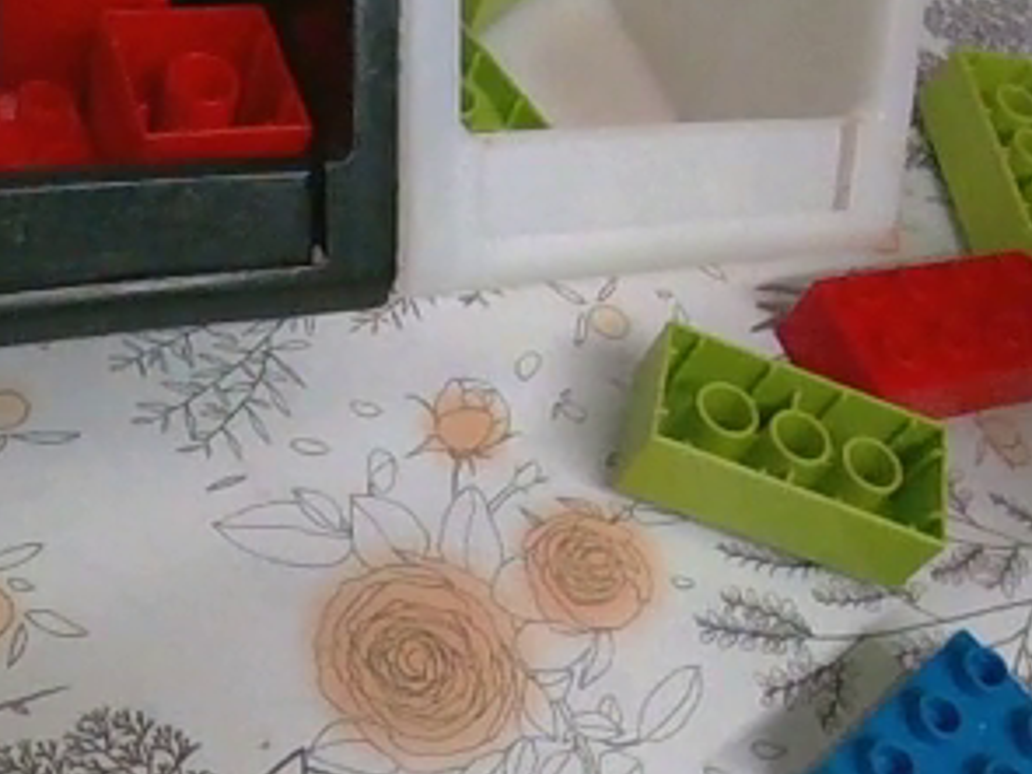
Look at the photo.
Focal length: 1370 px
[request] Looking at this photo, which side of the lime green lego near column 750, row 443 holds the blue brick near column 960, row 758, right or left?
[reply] right
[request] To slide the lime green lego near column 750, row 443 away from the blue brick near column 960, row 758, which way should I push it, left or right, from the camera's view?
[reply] left
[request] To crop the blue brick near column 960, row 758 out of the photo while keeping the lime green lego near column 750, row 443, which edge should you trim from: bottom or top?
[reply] bottom
